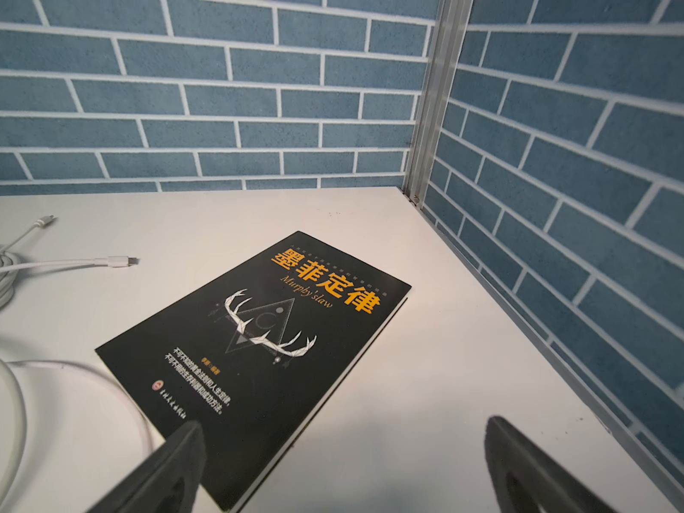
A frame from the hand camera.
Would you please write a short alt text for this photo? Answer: A black book with an antler design on its cover lies on a white surface beside white cables, with blue brick-patterned walls behind.
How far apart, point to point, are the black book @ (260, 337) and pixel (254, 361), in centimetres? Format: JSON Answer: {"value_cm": 2.1}
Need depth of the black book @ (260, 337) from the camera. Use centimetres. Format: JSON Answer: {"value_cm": 21.9}
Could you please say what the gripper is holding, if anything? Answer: Nothing; it appears empty
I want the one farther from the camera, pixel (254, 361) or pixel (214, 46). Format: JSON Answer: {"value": "pixel (214, 46)"}
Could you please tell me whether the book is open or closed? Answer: Closed, lying flat
